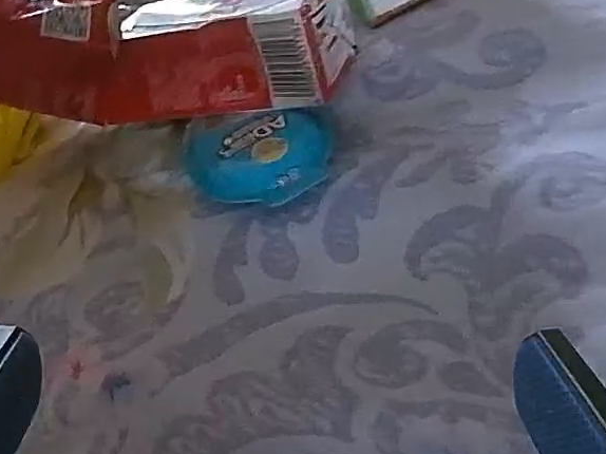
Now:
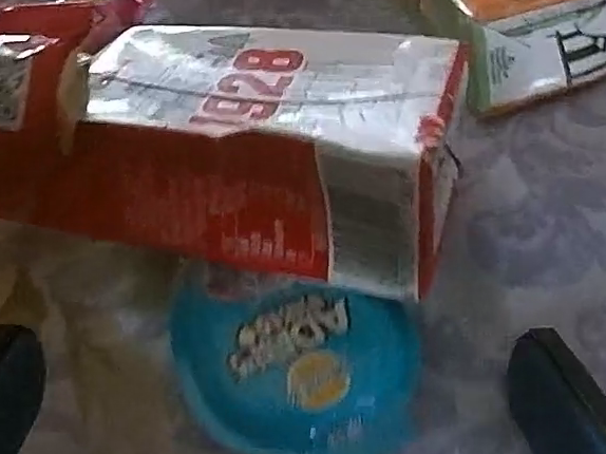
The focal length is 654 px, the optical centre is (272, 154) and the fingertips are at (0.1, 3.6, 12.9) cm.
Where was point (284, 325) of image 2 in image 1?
[249, 131]
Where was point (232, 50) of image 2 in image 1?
[206, 0]
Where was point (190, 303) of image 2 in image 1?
[195, 139]
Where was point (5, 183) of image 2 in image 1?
[78, 87]
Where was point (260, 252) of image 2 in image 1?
[232, 98]
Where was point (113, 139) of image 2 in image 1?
[140, 46]
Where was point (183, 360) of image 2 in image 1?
[194, 178]
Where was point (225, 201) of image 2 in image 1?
[208, 72]
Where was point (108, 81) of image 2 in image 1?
[133, 26]
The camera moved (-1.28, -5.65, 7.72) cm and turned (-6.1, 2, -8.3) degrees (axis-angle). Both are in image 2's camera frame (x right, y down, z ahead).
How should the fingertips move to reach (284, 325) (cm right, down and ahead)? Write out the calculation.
Same point in image 1: (249, 131)
Lens distortion: small
Corrected for the turn = (249, 131) rotated by (6.1, -2, 8.3) degrees = (235, 56)
Parallax in y = 56 − 325 = -269 px
Pixels from centre = 56 − 154 = -98 px
Depth = (focal length × move down − pixels from centre × move ahead) ÷ parallax = (654 × (-5.65) − (-98) × 7.72) ÷ (-269) = (-3695.1 − (-756.56)) ÷ (-269) = -2938.54 ÷ (-269) = 10.9 cm
Right of the camera = (x − centre x) × depth ÷ focal length = (284 − 272) × 10.9 ÷ 654 = 0.2 cm
Down from the camera = (y − centre y) × depth ÷ focal length = (325 − 154) × 10.9 ÷ 654 = 2.9 cm
From the fingertips = (right, down, depth) − fingertips = (0.2, 2.9, 10.9) − (0.1, 3.6, 12.9) = (0.1, -0.7, -2.0) cm
Is that point where the fingertips would close? maybe
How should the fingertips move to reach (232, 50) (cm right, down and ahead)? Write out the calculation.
Same point in image 1: (206, 0)
Lens distortion: small
Corrected for the turn = (206, 0) rotated by (6.1, -2, 8.3) degrees = (209, -86)
Parallax in y = -86 − 50 = -136 px
Pixels from centre = -86 − 154 = -240 px
Depth = (focal length × move down − pixels from centre × move ahead) ÷ parallax = (654 × (-5.65) − (-240) × 7.72) ÷ (-136) = (-3695.1 − (-1852.8)) ÷ (-136) = -1842.3 ÷ (-136) = 13.5 cm
Right of the camera = (x − centre x) × depth ÷ focal length = (232 − 272) × 13.5 ÷ 654 = -0.8 cm
Down from the camera = (y − centre y) × depth ÷ focal length = (50 − 154) × 13.5 ÷ 654 = -2.1 cm
From the fingertips = (right, down, depth) − fingertips = (-0.8, -2.1, 13.5) − (0.1, 3.6, 12.9) = (-0.9, -5.7, 0.6) cm
Is that point where the fingertips would close? no
